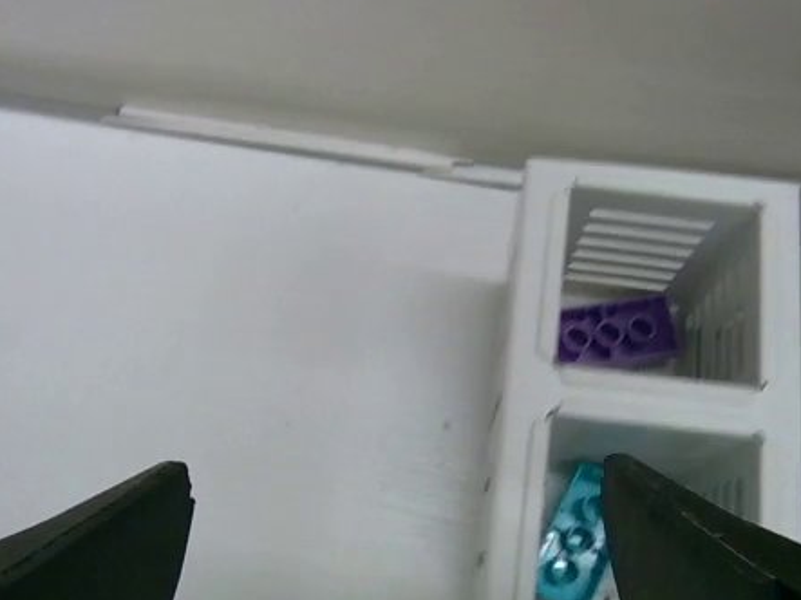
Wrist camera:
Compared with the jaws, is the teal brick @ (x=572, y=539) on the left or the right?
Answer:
Right, that's it.
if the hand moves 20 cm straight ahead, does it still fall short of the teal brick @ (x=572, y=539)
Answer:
no
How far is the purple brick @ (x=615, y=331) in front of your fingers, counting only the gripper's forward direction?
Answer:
About 16.3 cm along the axis.
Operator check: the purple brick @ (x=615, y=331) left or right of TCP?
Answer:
It's right for the purple brick @ (x=615, y=331).
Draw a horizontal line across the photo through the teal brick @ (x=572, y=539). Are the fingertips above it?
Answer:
Yes.
